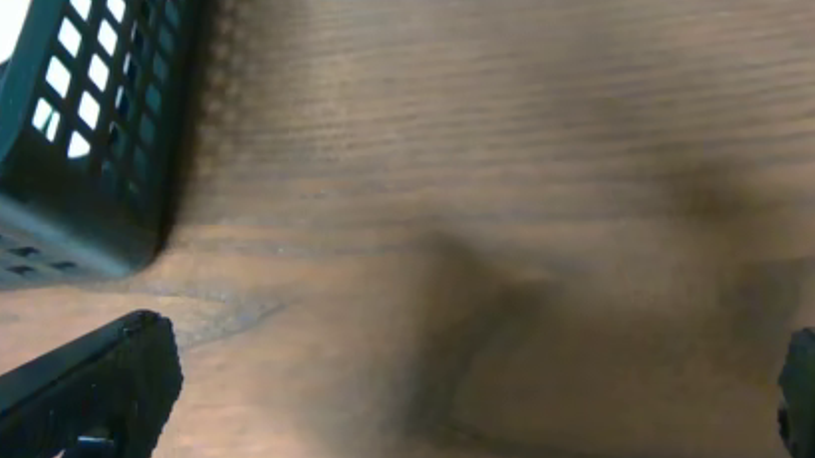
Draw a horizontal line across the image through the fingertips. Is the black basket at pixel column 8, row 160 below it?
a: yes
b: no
b
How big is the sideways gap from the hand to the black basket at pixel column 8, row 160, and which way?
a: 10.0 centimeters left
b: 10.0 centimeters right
a
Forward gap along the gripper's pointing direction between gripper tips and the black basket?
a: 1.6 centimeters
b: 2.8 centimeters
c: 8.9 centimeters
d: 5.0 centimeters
d
